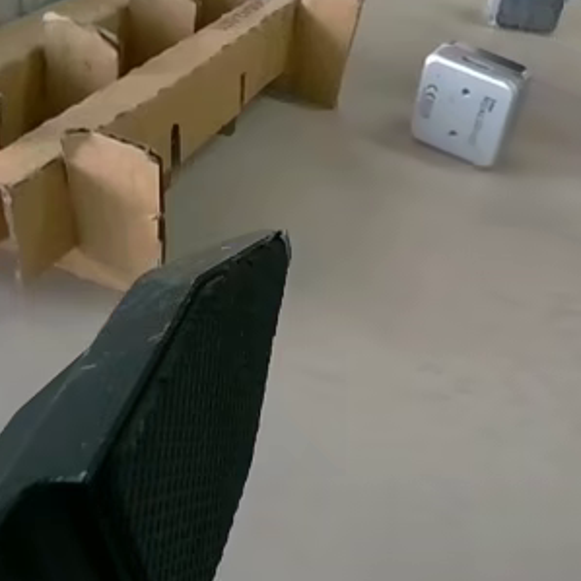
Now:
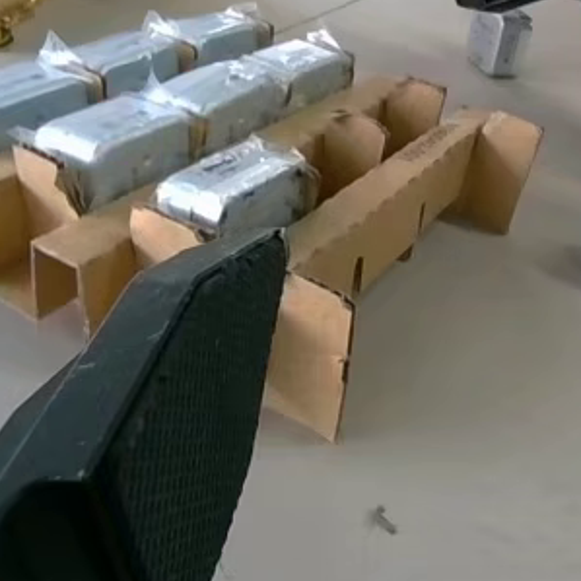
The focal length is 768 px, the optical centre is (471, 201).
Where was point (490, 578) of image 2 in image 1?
[319, 412]
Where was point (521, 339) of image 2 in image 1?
[349, 202]
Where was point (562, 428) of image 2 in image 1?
[390, 278]
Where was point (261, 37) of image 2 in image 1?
out of view
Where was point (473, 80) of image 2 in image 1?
out of view
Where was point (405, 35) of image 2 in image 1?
out of view
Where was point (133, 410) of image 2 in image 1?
on the gripper
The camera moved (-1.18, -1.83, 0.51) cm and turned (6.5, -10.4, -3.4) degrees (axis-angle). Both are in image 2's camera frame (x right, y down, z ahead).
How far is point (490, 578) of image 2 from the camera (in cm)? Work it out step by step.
In image 1: (319, 412)
Lens distortion: small
Without the rotation = (319, 412) rotated by (-6.5, 10.4, 3.4) degrees = (442, 498)
Shift in y = 498 - 578 = -80 px
Pixels from centre = 498 - 201 = 297 px
Depth = (focal length · move down - pixels from centre · move ahead) / shift = (768 · (-1.83) - 297 · 0.51) / (-80) = (-1405.44 - 151.47) / (-80) = -1556.91 / (-80) = 19.5 cm
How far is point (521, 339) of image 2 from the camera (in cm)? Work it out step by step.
In image 1: (349, 202)
Lens distortion: small
Without the rotation = (349, 202) rotated by (-6.5, 10.4, 3.4) degrees = (487, 286)
Shift in y = 286 - 339 = -53 px
Pixels from centre = 286 - 201 = 85 px
Depth = (focal length · move down - pixels from centre · move ahead) / shift = (768 · (-1.83) - 85 · 0.51) / (-53) = (-1405.44 - 43.35) / (-53) = -1448.79 / (-53) = 27.3 cm
